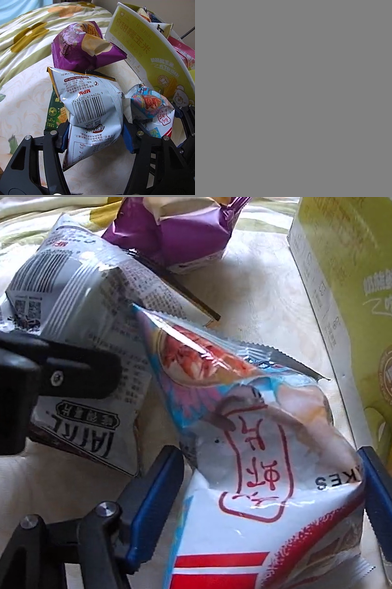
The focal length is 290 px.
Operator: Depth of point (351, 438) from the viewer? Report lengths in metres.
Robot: 0.152
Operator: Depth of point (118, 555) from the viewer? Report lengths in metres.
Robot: 0.066
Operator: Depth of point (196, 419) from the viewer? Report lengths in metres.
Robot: 0.088
